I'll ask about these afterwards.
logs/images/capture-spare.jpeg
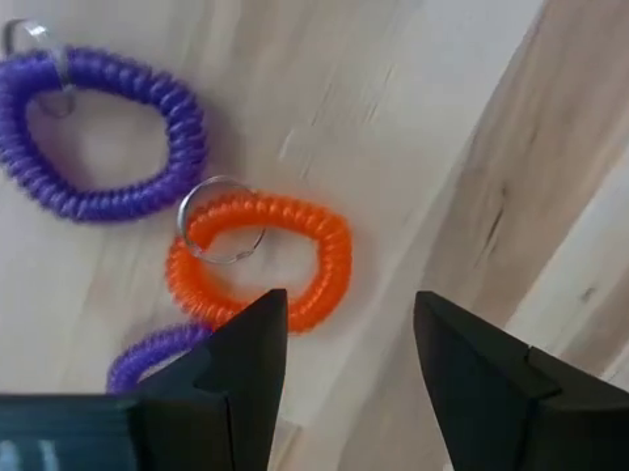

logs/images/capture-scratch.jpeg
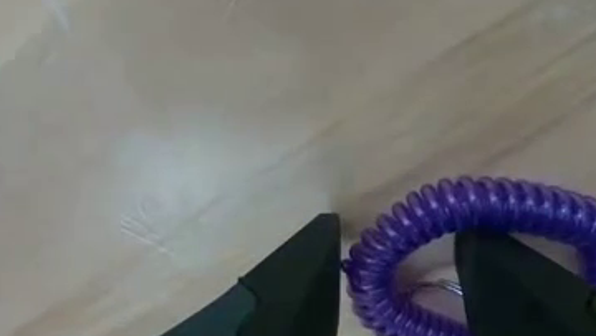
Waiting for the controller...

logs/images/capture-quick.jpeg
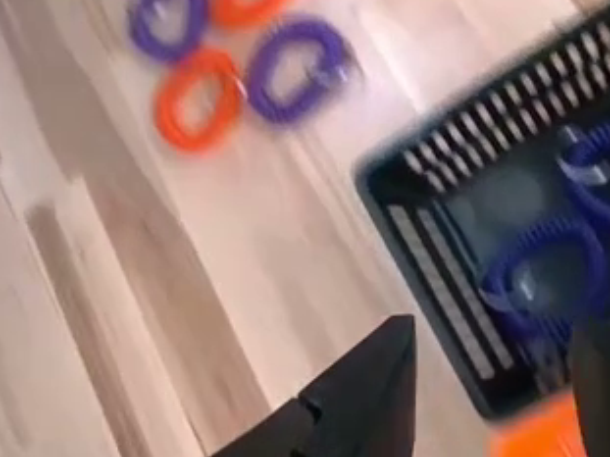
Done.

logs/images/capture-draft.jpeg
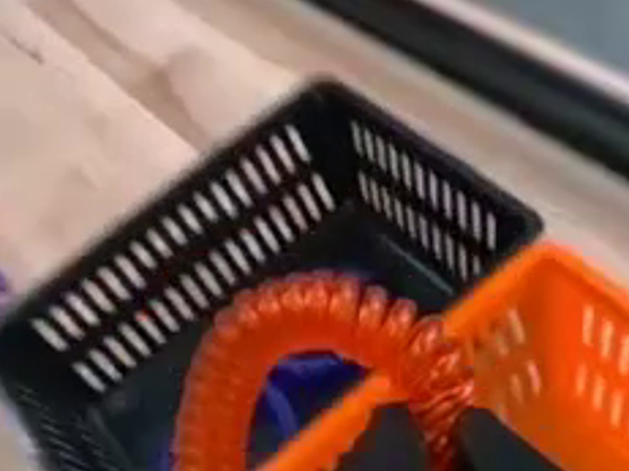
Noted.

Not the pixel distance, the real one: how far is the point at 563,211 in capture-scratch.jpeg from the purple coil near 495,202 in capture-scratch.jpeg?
0.011 metres
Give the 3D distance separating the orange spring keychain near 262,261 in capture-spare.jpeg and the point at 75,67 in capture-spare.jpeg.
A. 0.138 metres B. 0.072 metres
B. 0.072 metres
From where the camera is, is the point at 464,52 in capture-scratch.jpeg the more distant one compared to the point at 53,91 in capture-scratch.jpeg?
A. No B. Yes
A. No
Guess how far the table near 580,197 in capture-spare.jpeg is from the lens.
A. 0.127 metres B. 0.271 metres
A. 0.127 metres
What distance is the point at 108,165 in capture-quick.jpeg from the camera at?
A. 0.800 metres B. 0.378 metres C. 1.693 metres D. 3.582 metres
B. 0.378 metres
